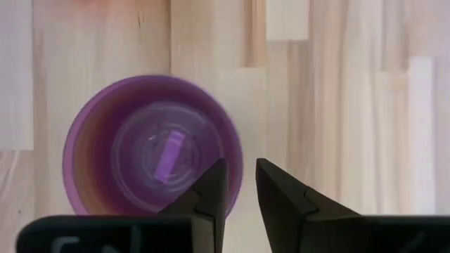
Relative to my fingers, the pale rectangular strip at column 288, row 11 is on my right.
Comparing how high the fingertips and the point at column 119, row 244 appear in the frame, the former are higher.
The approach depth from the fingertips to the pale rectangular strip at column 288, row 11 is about 15 centimeters.
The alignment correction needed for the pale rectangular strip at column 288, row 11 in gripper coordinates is 5 centimeters right and 8 centimeters up.
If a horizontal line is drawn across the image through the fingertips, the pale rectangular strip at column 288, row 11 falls above it.
